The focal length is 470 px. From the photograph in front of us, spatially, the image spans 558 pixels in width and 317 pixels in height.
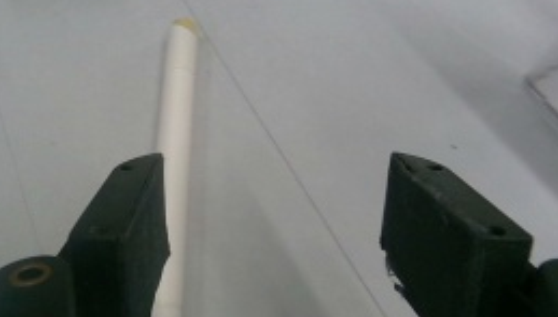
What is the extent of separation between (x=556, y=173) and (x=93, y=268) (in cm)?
17.1

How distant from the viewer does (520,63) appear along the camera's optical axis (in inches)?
8.09

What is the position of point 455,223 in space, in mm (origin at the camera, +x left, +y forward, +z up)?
(-27, 76, -10)

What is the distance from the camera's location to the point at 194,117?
0.183m

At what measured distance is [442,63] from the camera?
20.3 centimetres

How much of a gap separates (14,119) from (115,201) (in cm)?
12.8

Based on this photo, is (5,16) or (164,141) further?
(5,16)

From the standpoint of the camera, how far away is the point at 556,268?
0.070m

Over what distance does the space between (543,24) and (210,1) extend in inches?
5.86

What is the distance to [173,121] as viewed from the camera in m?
0.173

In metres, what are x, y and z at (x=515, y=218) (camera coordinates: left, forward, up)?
(-0.081, 0.170, -0.021)

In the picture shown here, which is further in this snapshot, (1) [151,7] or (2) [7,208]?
(1) [151,7]

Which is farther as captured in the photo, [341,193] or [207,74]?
[207,74]

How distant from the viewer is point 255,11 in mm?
214

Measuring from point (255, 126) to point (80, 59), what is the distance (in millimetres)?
82

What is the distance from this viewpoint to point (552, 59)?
0.203 m

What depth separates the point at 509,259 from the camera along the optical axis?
71mm
